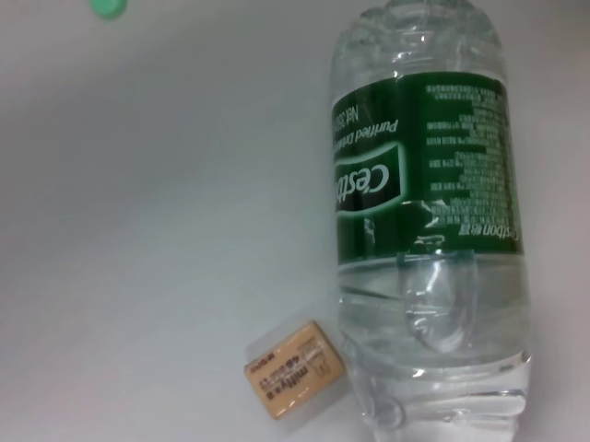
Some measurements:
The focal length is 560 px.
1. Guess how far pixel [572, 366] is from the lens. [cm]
20.4
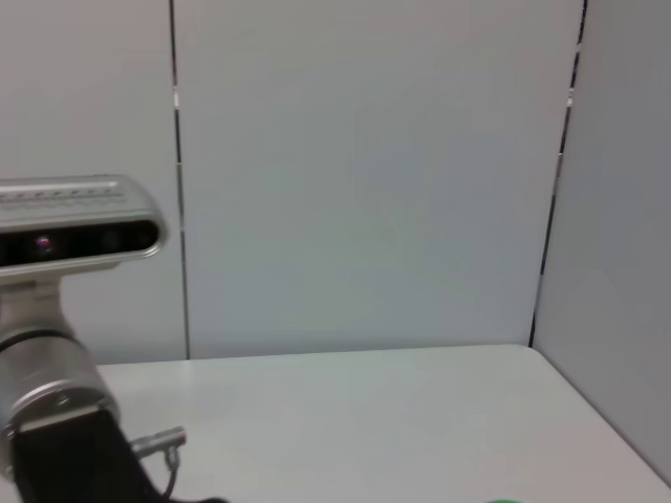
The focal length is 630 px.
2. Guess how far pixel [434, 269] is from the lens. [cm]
71.8
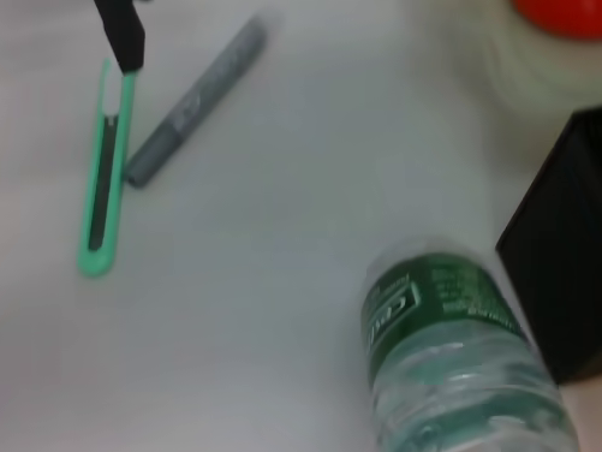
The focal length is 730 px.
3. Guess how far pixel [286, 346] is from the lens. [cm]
32.8
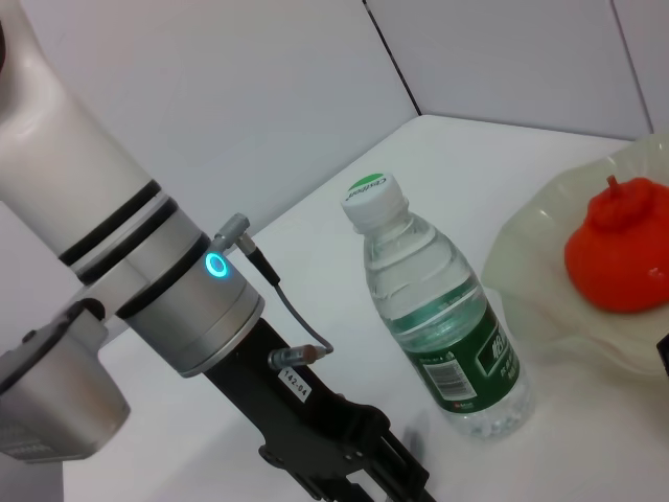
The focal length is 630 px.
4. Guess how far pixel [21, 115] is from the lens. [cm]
27.1
